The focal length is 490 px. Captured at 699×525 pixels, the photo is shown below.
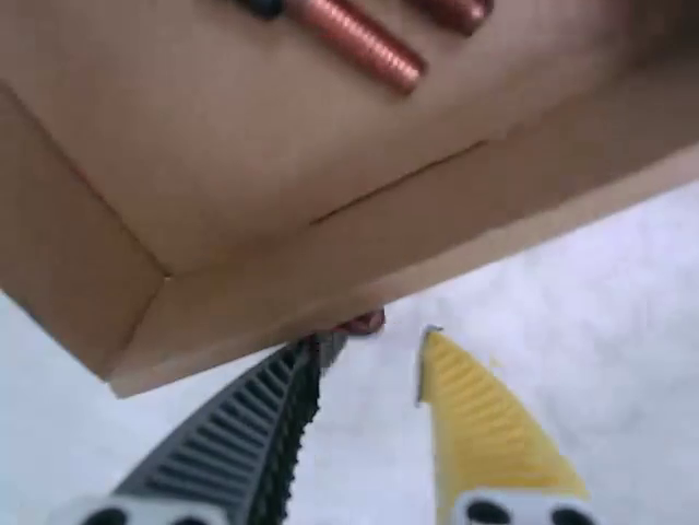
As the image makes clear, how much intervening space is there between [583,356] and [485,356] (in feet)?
0.108

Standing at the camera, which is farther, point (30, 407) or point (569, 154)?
point (30, 407)

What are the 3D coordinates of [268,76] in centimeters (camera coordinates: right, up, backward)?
(-2.1, 4.9, -12.9)

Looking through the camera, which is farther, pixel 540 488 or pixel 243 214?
pixel 243 214

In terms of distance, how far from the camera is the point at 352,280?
0.115 m

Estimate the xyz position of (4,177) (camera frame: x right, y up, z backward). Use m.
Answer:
(-0.087, 0.022, -0.125)

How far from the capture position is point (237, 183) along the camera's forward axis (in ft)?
0.479

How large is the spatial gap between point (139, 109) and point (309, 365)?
86 millimetres

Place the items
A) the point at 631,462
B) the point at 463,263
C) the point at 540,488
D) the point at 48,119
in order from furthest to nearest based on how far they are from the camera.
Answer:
1. the point at 631,462
2. the point at 48,119
3. the point at 463,263
4. the point at 540,488

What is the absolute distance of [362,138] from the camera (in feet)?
0.443

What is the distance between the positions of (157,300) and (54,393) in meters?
0.088

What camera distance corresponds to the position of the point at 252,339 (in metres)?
0.120

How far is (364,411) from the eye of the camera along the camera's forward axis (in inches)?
7.73

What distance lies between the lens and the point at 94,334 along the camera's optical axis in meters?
0.133

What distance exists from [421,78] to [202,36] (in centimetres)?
5.7

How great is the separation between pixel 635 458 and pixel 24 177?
9.13 inches

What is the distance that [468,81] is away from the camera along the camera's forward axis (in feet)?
0.409

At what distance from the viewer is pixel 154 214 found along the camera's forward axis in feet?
0.507

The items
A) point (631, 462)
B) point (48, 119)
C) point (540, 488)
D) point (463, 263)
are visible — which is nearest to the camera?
point (540, 488)

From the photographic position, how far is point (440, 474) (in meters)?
0.087

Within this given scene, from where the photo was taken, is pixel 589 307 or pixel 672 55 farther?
pixel 589 307

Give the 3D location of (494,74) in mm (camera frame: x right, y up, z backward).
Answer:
(36, 47, -123)

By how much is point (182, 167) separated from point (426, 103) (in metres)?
0.072
